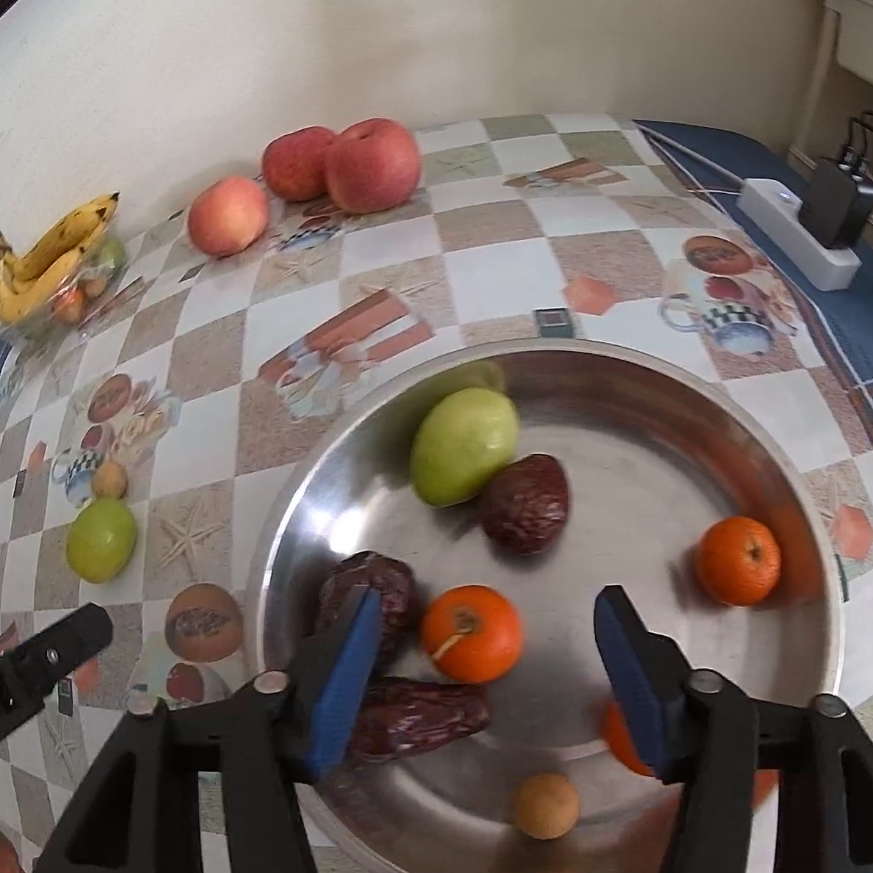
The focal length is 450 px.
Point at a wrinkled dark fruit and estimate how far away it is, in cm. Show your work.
Position in the image: (524, 503)
Endpoints: (482, 527), (568, 488)
Apparent span = √((568 - 482)² + (527 - 488)²) = 94 px
Physical span ≈ 3.5 cm
Depth = focal length × physical span / apparent span = 450 × 3.5 / 94 = 16.8 cm
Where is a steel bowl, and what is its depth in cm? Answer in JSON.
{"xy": [659, 457], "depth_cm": 19.0}
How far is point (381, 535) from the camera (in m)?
0.188
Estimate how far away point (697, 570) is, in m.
0.163
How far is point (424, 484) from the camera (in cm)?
17.4
